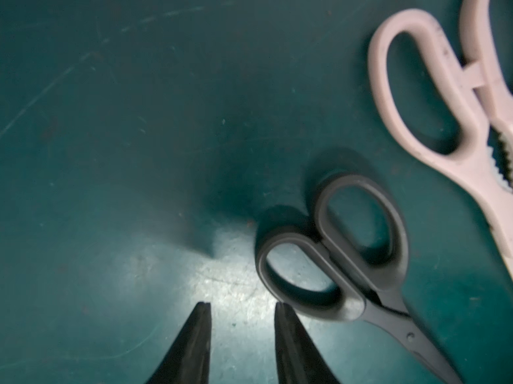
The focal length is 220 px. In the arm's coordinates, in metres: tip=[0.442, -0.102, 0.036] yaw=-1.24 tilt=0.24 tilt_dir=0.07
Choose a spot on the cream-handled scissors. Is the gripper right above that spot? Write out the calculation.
Cream-handled scissors: pixel (483, 97)
Going straight down, the gripper lands at: (242, 283)
Gap right in the image ≈ 0.106 m
Gap up in the image ≈ 0.086 m
Image right, in the arm's axes = (cos(yaw), sin(yaw)) = (cos(-1.24), sin(-1.24)) = (0.325, -0.946)
Image up, in the arm's axes = (-sin(yaw), cos(yaw)) = (0.946, 0.325)
Move = gap right × image right + gap up × image up = 0.106 × (0.325, -0.946) + 0.086 × (0.946, 0.325) = (0.116, -0.072) m
Goal = tip + move = (0.442, -0.102) + (0.116, -0.072) = (0.558, -0.174) m
Length of the move = √(0.116² + (-0.072)²) = 0.137 m
Lined up (within 0.02 m)? 0.137 ≥ 0.02, so no
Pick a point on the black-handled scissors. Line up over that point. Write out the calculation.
Black-handled scissors: pixel (349, 305)
Going straight down, the gripper lands at: (242, 283)
Gap right in the image ≈ 0.055 m
Gap up in the image ≈ -0.009 m
Image right, in the arm's axes = (cos(yaw), sin(yaw)) = (cos(-1.24), sin(-1.24)) = (0.325, -0.946)
Image up, in the arm's axes = (-sin(yaw), cos(yaw)) = (0.946, 0.325)
Move = gap right × image right + gap up × image up = 0.055 × (0.325, -0.946) + (-0.009) × (0.946, 0.325) = (0.009, -0.055) m
Goal = tip + move = (0.442, -0.102) + (0.009, -0.055) = (0.451, -0.157) m
Length of the move = √(0.009² + (-0.055)²) = 0.056 m
Lined up before moving (within 0.02 m)? 0.056 ≥ 0.02, so no
